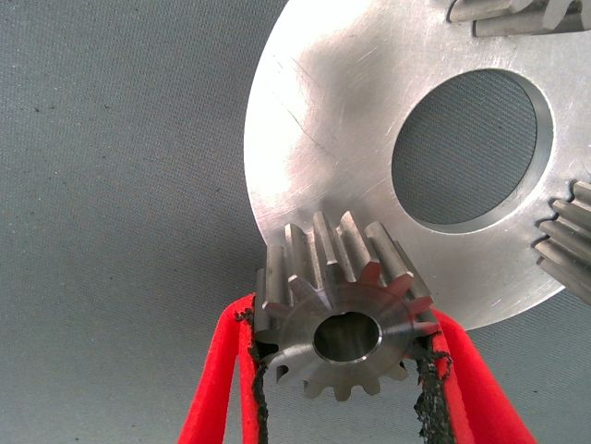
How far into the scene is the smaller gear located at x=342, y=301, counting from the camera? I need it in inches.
The depth is 3.0 inches.
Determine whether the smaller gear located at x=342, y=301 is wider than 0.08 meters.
no
